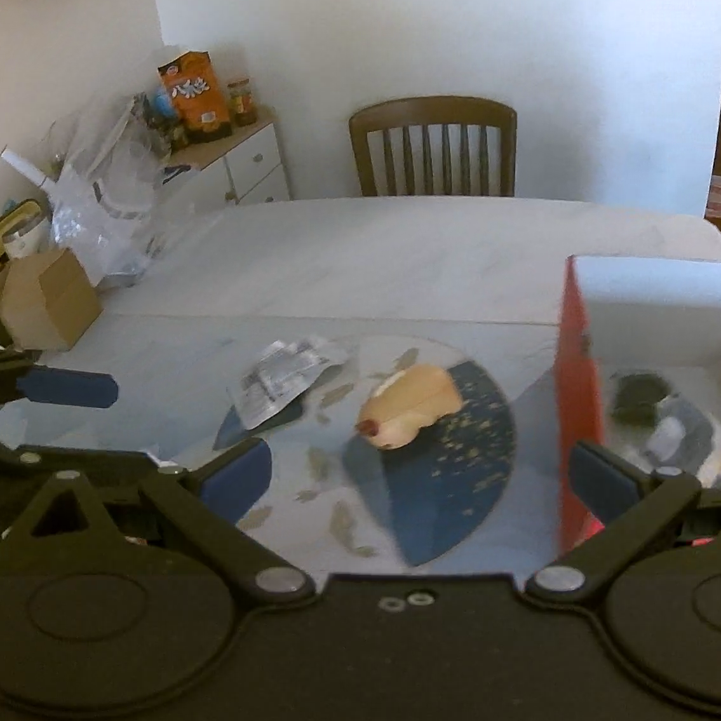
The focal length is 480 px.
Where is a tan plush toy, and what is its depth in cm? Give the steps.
Location: (412, 403)
Edge pixels: (361, 435), (451, 376)
Apparent span = √((451 - 361)² + (435 - 376)²) = 108 px
Real span ≈ 7.9 cm
Distance = focal length × real span / apparent span = 480 × 7.9 / 108 = 35.1 cm
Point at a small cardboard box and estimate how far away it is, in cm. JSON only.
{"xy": [44, 298], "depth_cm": 45.1}
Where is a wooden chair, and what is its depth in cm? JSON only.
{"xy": [432, 153], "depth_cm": 128.8}
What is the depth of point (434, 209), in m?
0.670
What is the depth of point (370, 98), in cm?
121.9
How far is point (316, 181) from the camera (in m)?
1.410
